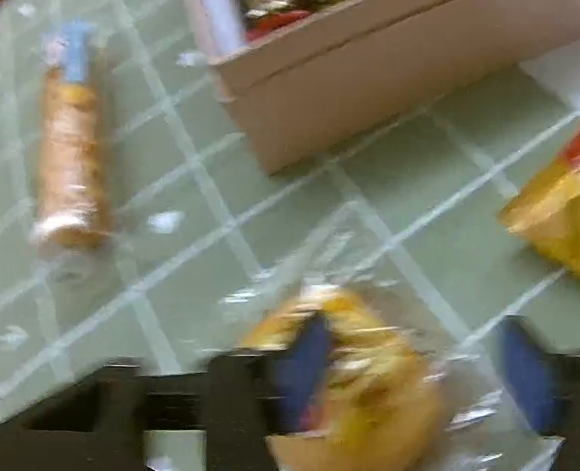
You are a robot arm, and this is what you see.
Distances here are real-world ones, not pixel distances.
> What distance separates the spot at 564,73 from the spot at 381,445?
Around 18.3 centimeters, point to point.
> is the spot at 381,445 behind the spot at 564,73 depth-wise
no
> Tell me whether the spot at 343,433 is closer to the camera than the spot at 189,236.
yes
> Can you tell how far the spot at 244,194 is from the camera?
Roughly 25.1 centimeters.
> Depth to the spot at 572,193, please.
17.7 centimeters.
